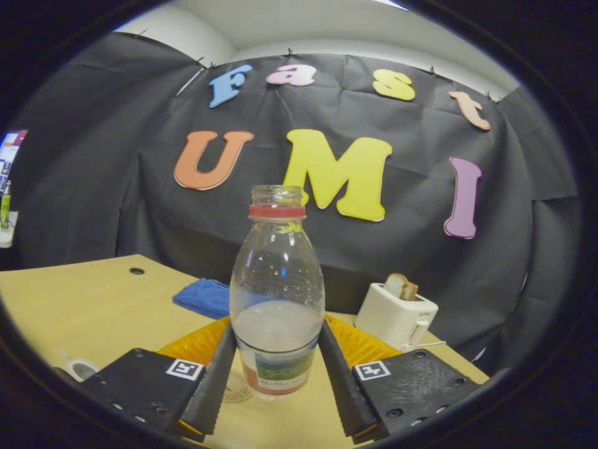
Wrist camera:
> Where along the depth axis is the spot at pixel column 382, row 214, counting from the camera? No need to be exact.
The spot at pixel column 382, row 214 has a depth from the camera of 58 cm.
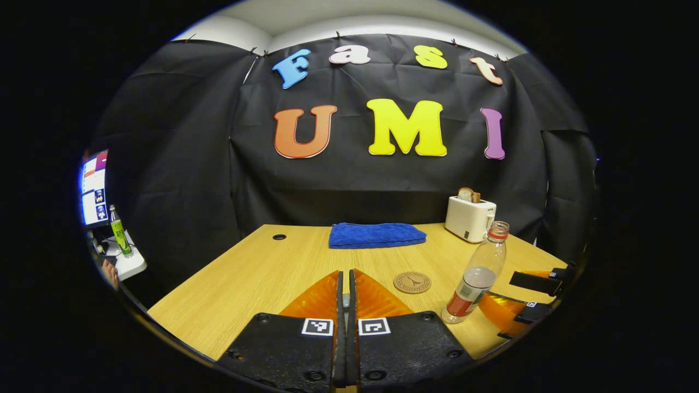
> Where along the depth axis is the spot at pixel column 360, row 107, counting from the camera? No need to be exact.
The spot at pixel column 360, row 107 has a depth from the camera of 66 cm.
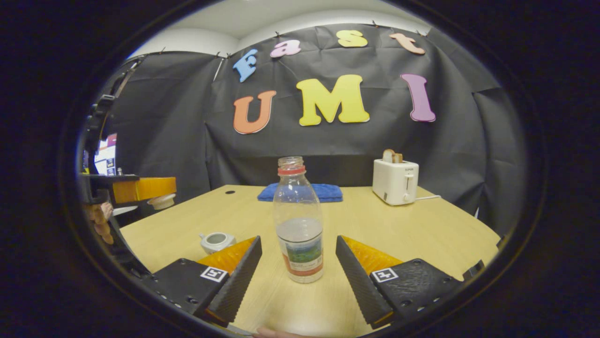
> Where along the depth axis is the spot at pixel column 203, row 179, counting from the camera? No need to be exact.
The spot at pixel column 203, row 179 has a depth from the camera of 103 cm.
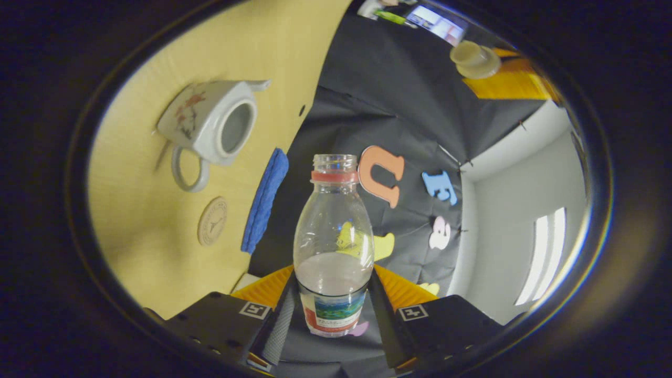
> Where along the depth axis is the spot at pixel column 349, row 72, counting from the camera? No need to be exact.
The spot at pixel column 349, row 72 has a depth from the camera of 71 cm.
